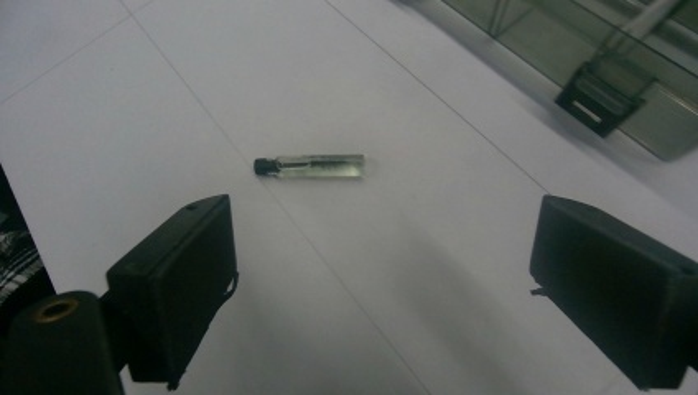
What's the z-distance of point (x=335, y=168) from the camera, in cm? The depth is 16.6cm.
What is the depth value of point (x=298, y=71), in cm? Somewhere near 19.0cm.
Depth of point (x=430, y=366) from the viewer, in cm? Point (x=430, y=366) sits about 13.7cm away.
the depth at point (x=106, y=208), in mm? Roughly 178mm.
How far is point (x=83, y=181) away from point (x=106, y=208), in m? I get 0.022m.
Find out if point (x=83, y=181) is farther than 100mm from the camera Yes.
